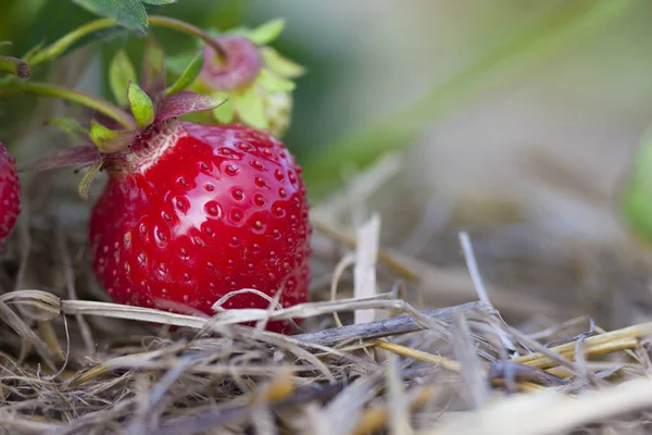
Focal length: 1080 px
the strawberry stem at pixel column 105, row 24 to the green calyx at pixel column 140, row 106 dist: 0.019 metres
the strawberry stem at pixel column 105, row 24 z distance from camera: 0.173 metres
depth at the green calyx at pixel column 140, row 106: 0.162 metres
